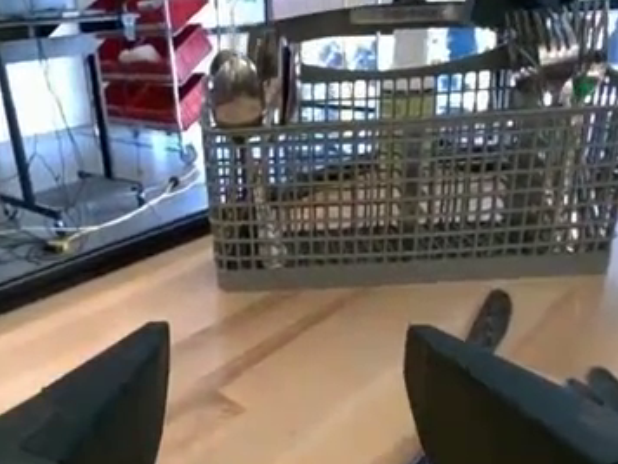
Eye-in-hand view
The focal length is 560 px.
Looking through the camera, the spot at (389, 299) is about 45 cm away.
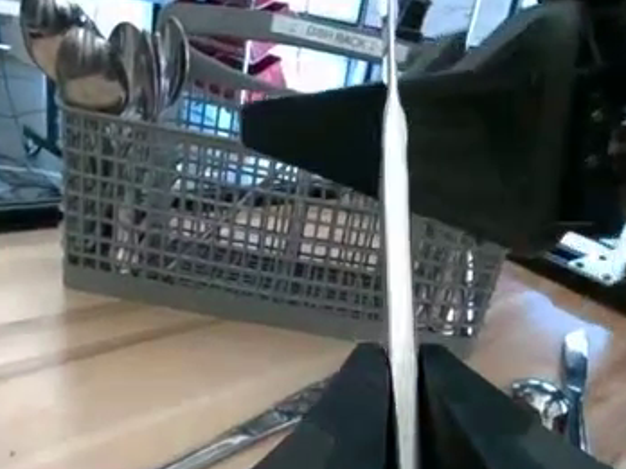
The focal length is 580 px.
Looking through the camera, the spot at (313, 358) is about 41 cm away.
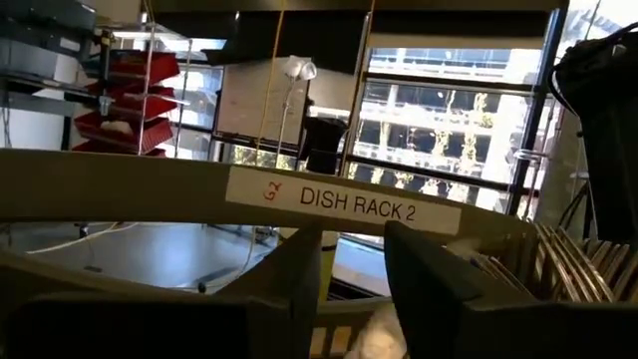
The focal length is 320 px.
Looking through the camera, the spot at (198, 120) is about 337 cm away.
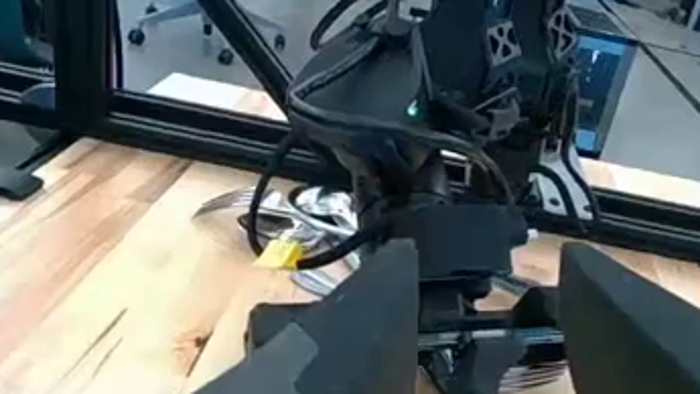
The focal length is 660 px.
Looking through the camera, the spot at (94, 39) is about 54 cm away.
